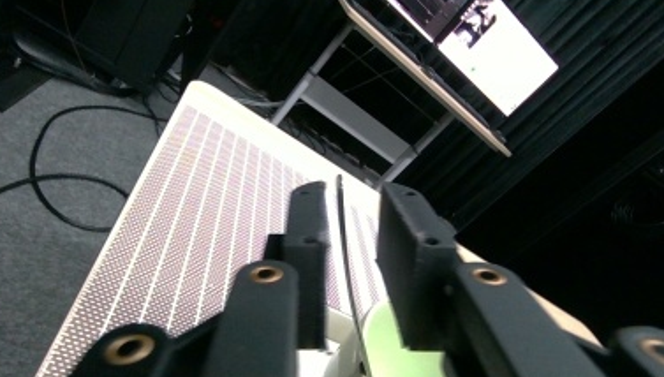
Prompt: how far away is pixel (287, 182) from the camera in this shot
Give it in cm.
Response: 34.8cm

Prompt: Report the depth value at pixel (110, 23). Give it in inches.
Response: 48.6in

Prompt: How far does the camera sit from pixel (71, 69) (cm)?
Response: 127.6cm

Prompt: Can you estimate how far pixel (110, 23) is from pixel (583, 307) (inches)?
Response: 78.9in

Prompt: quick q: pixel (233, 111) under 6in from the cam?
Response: No

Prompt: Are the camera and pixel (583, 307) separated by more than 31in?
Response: Yes

